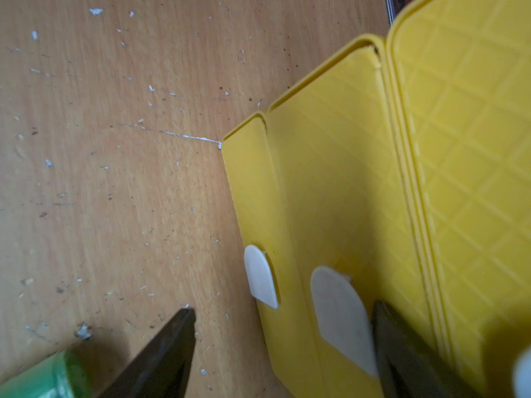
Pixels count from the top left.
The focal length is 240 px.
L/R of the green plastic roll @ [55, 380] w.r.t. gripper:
left
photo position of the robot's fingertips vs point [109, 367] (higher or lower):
higher
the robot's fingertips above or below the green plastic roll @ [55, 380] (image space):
above
